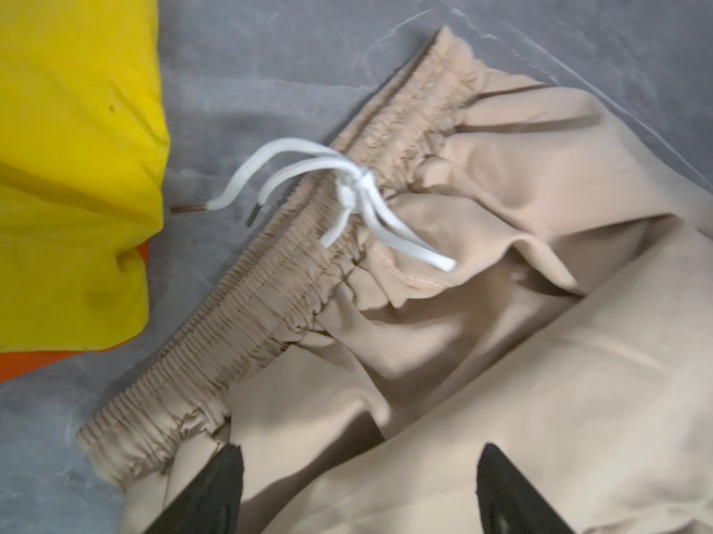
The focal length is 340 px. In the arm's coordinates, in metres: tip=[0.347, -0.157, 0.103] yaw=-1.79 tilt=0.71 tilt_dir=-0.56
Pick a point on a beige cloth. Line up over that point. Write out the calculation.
Beige cloth: pixel (608, 347)
Going straight down, the gripper lands at: (319, 420)
Offset right in the picture ≈ 0.120 m
Offset up in the picture ≈ 0.030 m
Picture right, in the arm's axes = (cos(yaw), sin(yaw)) = (cos(-1.79), sin(-1.79)) = (-0.217, -0.976)
Picture up, in the arm's axes = (-sin(yaw), cos(yaw)) = (0.976, -0.217)
Move = offset right * picture right + offset up * picture up = 0.120 * (-0.217, -0.976) + 0.030 * (0.976, -0.217) = (0.003, -0.124) m
New position = tip + move = (0.347, -0.157) + (0.003, -0.124) = (0.350, -0.281) m
Length of the move = sqrt(0.003^2 + (-0.124)^2) = 0.124 m
Lined up to begin with (within 0.02 m)? 0.124 >= 0.02, so no
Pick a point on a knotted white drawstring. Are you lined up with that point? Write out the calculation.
Knotted white drawstring: pixel (357, 191)
Going straight down, the gripper lands at: (319, 420)
Offset right in the picture ≈ 0.012 m
Offset up in the picture ≈ 0.098 m
Picture right, in the arm's axes = (cos(yaw), sin(yaw)) = (cos(-1.79), sin(-1.79)) = (-0.217, -0.976)
Picture up, in the arm's axes = (-sin(yaw), cos(yaw)) = (0.976, -0.217)
Move = offset right * picture right + offset up * picture up = 0.012 * (-0.217, -0.976) + 0.098 * (0.976, -0.217) = (0.093, -0.033) m
New position = tip + move = (0.347, -0.157) + (0.093, -0.033) = (0.440, -0.190) m
Length of the move = sqrt(0.093^2 + (-0.033)^2) = 0.099 m
Lined up (within 0.02 m)? 0.099 >= 0.02, so no
